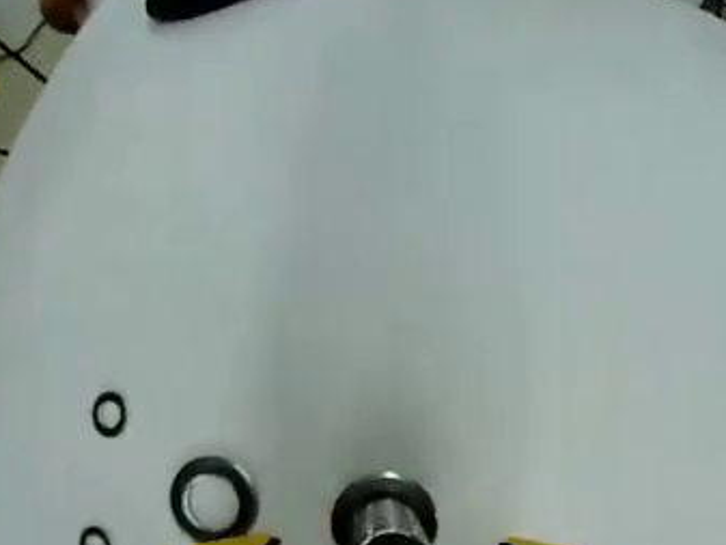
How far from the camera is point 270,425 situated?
0.160 meters

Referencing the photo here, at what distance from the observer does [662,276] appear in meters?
0.178

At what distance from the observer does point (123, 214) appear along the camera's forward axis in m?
0.197

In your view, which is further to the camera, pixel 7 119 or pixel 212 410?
pixel 7 119

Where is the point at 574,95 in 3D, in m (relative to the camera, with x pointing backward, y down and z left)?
(-0.216, -0.100, -0.112)

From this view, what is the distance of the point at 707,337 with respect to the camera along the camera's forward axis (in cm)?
16.7

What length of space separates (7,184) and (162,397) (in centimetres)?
18.2

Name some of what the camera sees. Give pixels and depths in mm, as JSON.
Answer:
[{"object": "large bolt", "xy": [386, 537], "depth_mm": 86}]

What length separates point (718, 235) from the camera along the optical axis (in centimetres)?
18.7

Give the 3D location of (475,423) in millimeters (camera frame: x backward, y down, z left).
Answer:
(-158, 55, -42)

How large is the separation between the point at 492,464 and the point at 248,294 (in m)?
0.115

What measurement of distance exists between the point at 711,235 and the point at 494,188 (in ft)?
0.402

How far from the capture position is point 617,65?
0.228 metres

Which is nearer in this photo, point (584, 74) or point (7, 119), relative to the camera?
point (584, 74)

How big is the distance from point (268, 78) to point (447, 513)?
220 millimetres

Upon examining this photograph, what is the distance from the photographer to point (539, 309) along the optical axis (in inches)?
6.84

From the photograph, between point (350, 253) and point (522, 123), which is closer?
point (350, 253)

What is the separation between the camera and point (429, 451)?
0.155m
